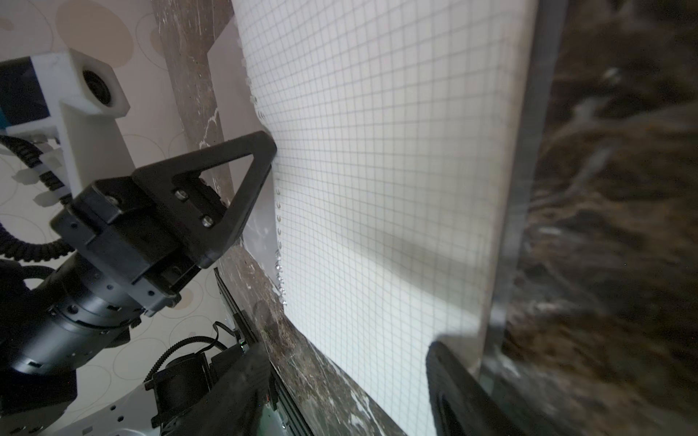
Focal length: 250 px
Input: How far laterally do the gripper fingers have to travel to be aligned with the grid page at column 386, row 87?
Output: The left-right offset of the grid page at column 386, row 87 with respect to the end effector is 1.3 centimetres to the right.
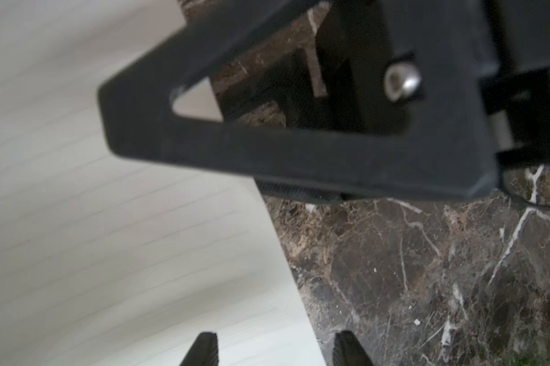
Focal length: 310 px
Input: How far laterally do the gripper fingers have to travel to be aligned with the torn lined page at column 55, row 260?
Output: The left-right offset of the torn lined page at column 55, row 260 with respect to the end effector is 9.9 centimetres to the left.
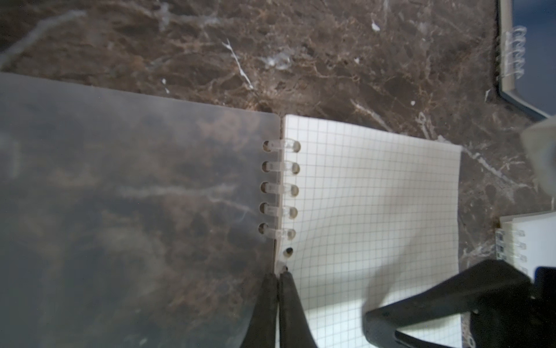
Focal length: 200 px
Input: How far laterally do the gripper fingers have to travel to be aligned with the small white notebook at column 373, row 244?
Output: The left-right offset of the small white notebook at column 373, row 244 with respect to the end effector is 6.0 centimetres to the right.
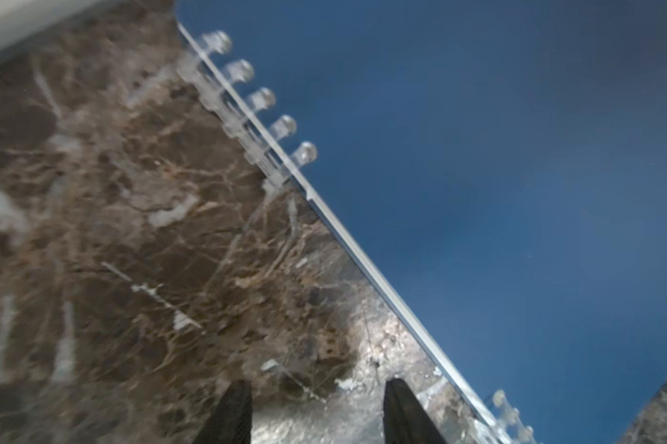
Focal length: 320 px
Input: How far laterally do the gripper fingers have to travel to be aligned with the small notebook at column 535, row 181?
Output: The left-right offset of the small notebook at column 535, row 181 with respect to the end effector is 7.9 centimetres to the right.
